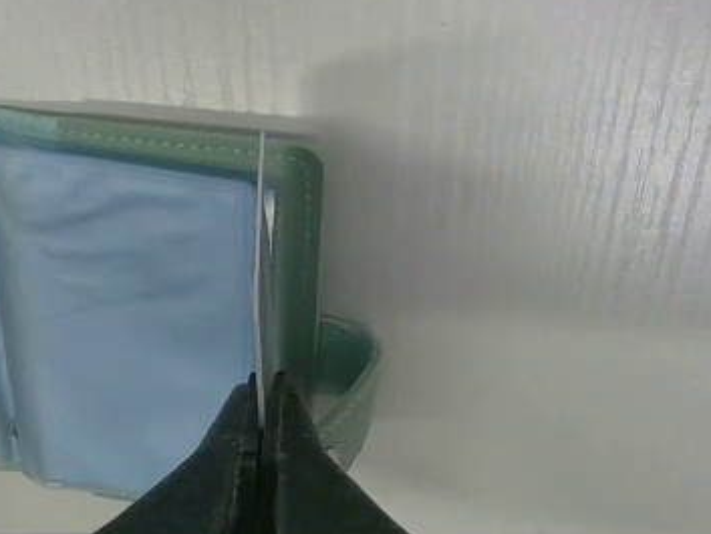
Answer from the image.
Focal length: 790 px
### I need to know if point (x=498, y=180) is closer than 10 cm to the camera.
no

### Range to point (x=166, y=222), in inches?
around 6.5 in

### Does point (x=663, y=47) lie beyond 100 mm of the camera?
yes

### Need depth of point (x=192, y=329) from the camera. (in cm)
around 17.6 cm

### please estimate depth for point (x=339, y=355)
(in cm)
around 18.5 cm

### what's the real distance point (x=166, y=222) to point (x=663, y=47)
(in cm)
around 10.2 cm

